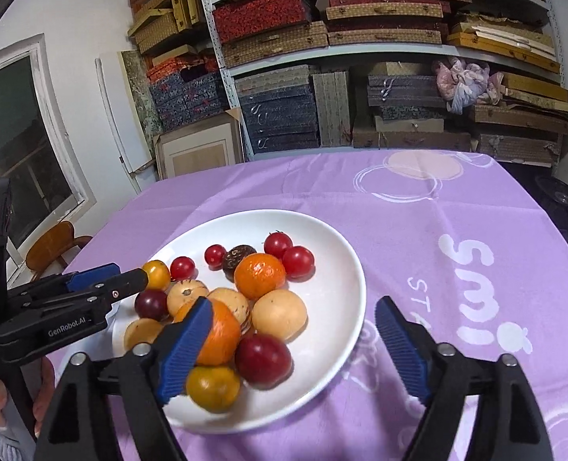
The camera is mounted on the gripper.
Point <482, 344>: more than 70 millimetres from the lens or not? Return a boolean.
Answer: true
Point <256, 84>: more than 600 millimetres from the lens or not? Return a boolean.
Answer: true
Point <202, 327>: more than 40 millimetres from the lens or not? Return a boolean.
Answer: true
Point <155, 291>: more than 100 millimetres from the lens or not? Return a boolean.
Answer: true
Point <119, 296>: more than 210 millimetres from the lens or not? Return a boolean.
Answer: false
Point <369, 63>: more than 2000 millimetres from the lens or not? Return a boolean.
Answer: false
